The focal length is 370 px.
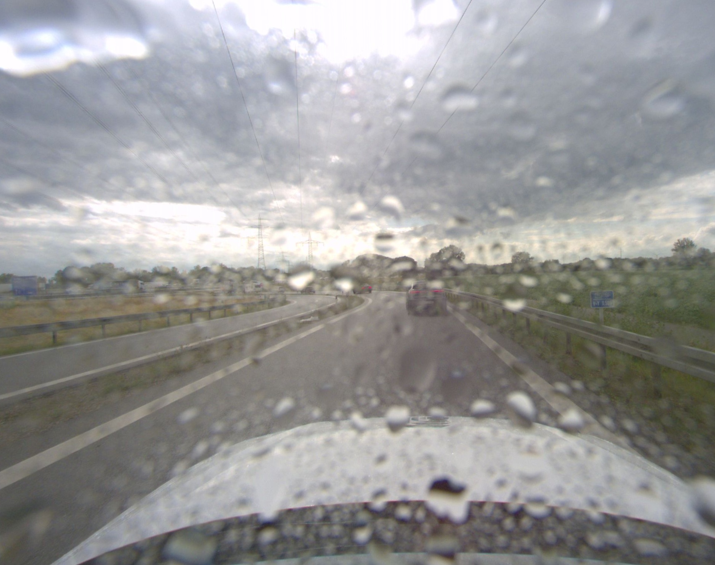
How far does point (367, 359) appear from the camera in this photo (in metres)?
7.14

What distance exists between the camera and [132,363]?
8.65 metres

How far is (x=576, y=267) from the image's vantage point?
6992mm

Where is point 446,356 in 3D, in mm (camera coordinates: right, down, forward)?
(1756, 1423, 6971)

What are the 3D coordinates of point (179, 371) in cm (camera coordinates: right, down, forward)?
(-314, 159, 730)

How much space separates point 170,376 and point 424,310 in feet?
34.0

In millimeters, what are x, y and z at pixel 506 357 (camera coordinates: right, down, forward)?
(2853, 1415, 6655)

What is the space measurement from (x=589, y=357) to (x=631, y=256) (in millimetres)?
2187

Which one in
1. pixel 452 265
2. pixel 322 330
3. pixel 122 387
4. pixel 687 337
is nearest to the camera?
pixel 122 387

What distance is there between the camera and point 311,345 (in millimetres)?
9140

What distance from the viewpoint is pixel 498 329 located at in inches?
403

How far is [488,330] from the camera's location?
33.3 ft

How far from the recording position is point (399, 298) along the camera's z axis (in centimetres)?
1542

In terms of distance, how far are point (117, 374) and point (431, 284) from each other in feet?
36.2

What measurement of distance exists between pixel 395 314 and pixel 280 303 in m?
28.3

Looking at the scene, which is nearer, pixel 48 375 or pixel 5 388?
pixel 5 388

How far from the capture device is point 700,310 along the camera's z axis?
2052cm

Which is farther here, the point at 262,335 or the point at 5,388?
the point at 262,335

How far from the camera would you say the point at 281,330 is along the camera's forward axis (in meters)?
13.3

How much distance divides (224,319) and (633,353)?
874 inches

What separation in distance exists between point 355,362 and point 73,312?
48642 millimetres

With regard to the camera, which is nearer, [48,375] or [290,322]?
[48,375]

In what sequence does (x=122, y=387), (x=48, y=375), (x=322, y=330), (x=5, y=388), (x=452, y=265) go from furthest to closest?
1. (x=452, y=265)
2. (x=322, y=330)
3. (x=48, y=375)
4. (x=5, y=388)
5. (x=122, y=387)
